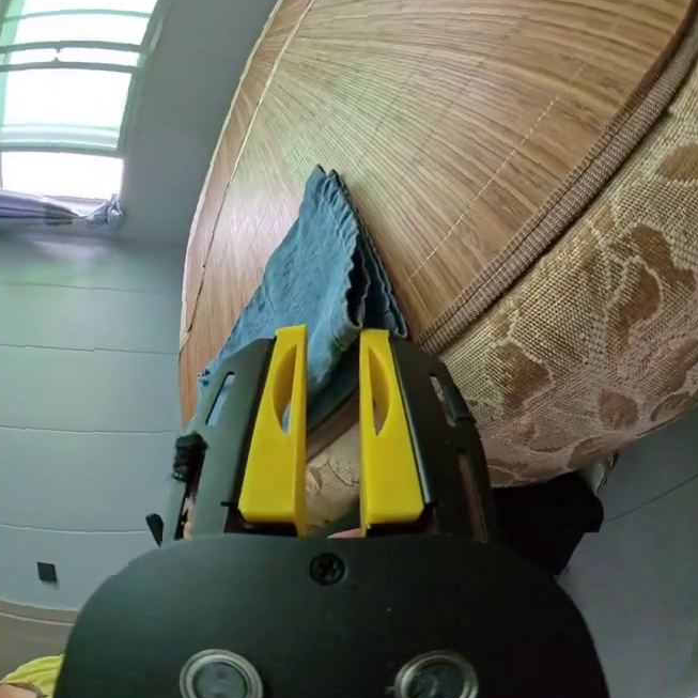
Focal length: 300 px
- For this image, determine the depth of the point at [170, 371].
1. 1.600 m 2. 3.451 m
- 1. 1.600 m
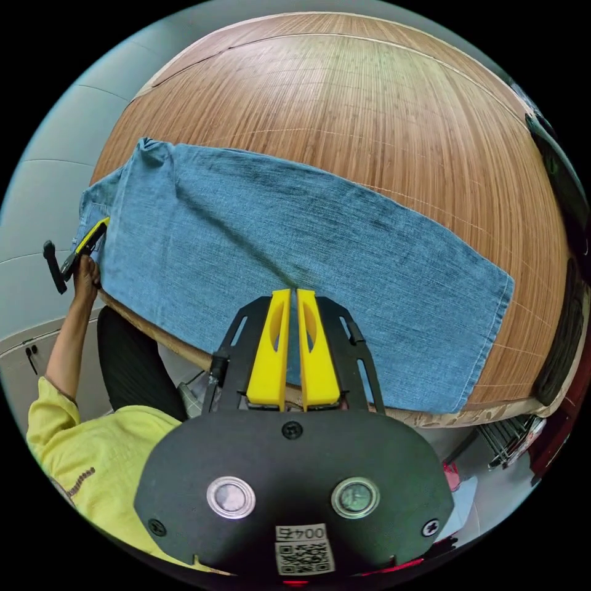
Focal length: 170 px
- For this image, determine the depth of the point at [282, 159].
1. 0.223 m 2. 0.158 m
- 2. 0.158 m
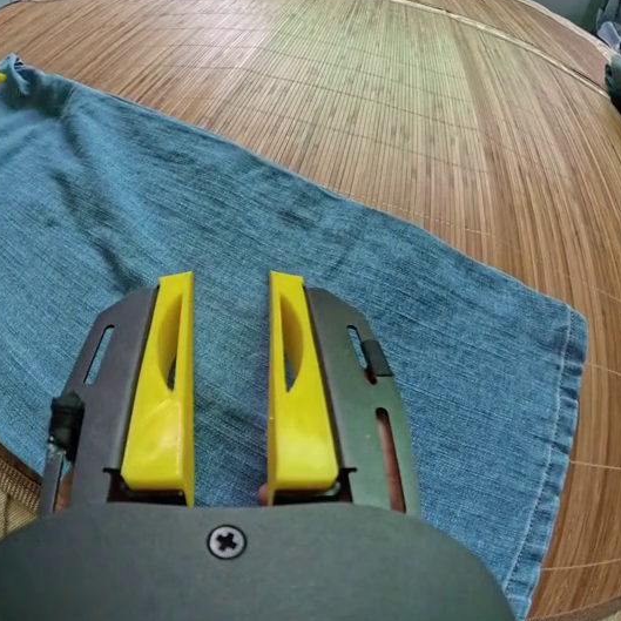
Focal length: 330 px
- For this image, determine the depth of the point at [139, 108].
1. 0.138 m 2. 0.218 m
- 2. 0.218 m
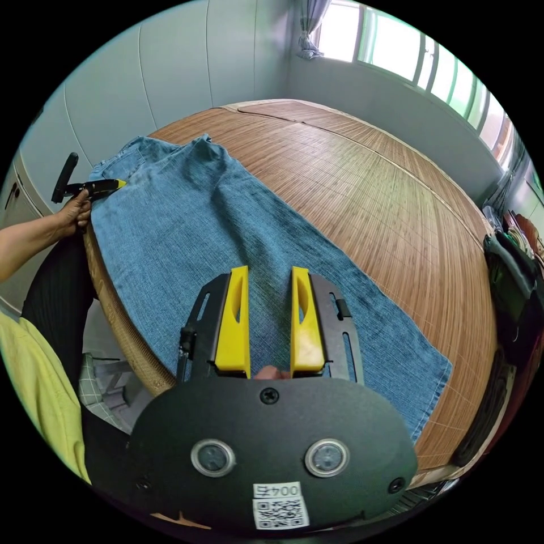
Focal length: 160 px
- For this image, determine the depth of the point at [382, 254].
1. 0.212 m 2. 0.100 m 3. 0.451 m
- 1. 0.212 m
